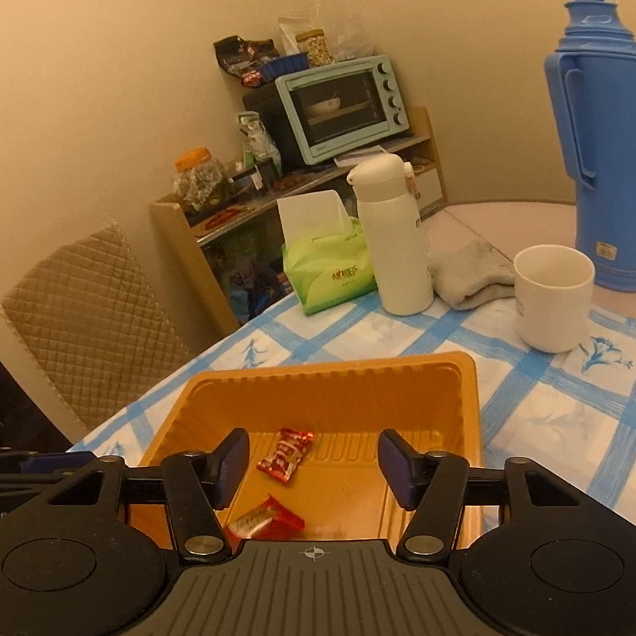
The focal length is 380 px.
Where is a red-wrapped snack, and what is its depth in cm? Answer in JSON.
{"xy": [279, 465], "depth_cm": 31.7}
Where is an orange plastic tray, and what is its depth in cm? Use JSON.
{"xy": [427, 397], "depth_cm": 29.5}
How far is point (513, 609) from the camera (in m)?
0.038
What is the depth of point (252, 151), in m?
1.114
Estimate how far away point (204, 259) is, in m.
0.886
